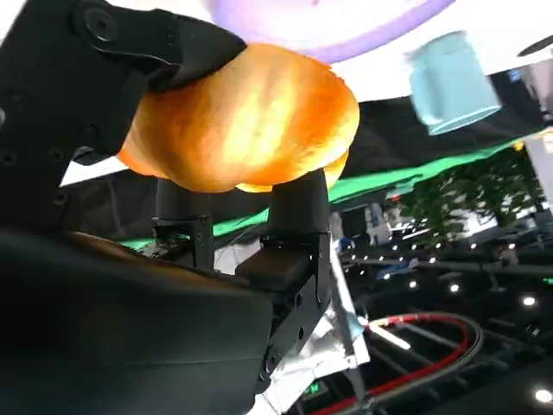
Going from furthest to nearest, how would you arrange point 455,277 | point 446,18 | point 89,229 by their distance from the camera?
1. point 455,277
2. point 89,229
3. point 446,18

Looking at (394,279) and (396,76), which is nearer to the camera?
(396,76)

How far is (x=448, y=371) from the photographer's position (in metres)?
3.914

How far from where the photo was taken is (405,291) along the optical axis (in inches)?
212.39

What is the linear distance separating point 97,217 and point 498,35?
78.7cm

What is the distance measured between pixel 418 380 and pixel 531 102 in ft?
12.768

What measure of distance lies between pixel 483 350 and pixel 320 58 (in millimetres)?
4874

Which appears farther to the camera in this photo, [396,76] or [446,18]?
[396,76]

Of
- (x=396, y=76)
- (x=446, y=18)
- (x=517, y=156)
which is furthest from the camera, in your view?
(x=517, y=156)

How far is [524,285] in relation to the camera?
4623 mm

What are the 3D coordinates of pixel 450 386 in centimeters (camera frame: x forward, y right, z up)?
(384.8, 199.5, -201.8)

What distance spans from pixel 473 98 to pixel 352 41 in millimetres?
171

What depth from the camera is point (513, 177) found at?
3.610 meters

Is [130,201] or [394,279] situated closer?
[130,201]

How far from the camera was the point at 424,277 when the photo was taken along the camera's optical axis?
17.382 feet

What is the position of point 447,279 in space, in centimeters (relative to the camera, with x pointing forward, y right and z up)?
(512.4, 259.1, -105.3)

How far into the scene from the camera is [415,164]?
862 millimetres

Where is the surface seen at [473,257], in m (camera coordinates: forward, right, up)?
(4.974, 2.915, -0.691)

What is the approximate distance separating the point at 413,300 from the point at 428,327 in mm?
436

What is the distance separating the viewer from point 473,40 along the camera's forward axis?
41.1cm

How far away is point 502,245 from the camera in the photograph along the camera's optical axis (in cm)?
479.8

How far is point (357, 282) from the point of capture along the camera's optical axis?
5.788m

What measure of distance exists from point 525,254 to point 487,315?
99.7 cm
